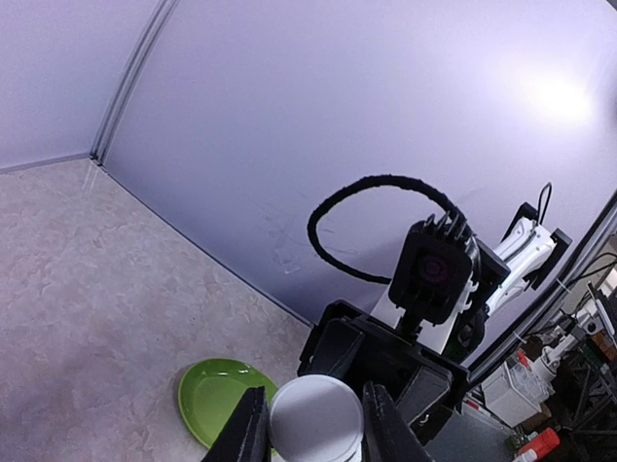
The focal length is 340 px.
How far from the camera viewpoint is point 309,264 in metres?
0.695

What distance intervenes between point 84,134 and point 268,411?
2.571 ft

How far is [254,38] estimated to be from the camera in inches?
23.41

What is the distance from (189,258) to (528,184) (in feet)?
2.135

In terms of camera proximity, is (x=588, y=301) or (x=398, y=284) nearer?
(x=398, y=284)

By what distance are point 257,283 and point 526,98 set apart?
664 mm

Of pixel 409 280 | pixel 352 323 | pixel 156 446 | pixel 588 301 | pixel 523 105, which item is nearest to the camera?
pixel 409 280

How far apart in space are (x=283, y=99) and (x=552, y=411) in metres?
3.637

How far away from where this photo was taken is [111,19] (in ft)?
1.637

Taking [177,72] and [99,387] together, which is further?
[177,72]

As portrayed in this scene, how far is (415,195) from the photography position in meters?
0.611

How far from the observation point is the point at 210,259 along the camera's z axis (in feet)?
2.095

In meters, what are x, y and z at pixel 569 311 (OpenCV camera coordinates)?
(0.579, 0.179, 0.595)

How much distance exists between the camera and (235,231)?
2.338 feet

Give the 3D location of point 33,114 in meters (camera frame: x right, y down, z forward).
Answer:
(-0.507, -0.215, 0.466)

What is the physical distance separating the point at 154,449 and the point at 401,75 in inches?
26.12

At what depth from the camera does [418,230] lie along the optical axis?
15.0 centimetres

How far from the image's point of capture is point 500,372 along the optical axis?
74.0 centimetres

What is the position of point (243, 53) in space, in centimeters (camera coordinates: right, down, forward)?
(-12.7, -34.8, 60.7)

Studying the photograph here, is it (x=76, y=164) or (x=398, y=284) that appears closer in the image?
(x=398, y=284)

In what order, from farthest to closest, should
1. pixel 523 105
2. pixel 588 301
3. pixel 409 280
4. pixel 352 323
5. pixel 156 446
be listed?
pixel 588 301 → pixel 523 105 → pixel 156 446 → pixel 352 323 → pixel 409 280

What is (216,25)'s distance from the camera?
601mm

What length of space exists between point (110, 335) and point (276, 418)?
377mm
